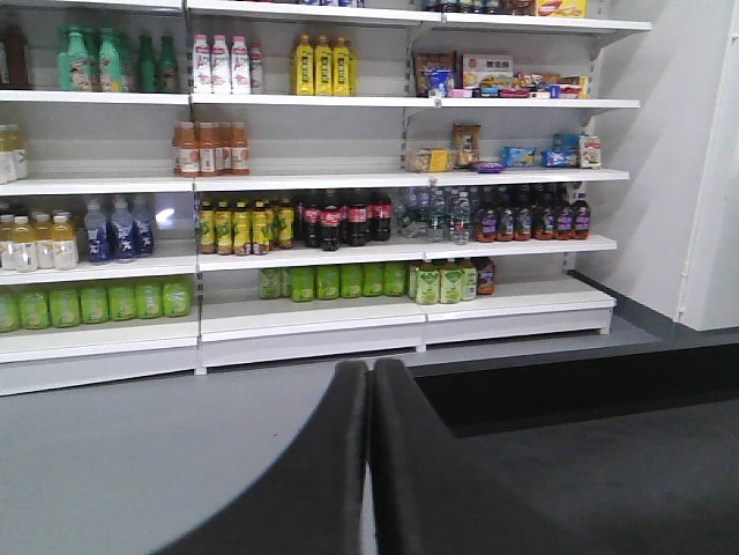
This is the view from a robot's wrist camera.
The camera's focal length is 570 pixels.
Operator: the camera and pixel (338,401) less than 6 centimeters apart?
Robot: no
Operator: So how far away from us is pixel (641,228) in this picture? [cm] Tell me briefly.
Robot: Pixel (641,228) sits 265.3 centimeters from the camera.
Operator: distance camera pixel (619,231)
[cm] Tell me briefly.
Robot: Pixel (619,231) appears at a camera distance of 279.5 centimeters.
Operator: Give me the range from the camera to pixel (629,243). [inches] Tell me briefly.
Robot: The estimated depth of pixel (629,243) from the camera is 107.5 inches.
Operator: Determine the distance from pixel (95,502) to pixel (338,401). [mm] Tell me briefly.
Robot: As the crow flies, pixel (95,502) to pixel (338,401) is 1641 millimeters.
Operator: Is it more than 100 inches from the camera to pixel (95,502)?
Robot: no
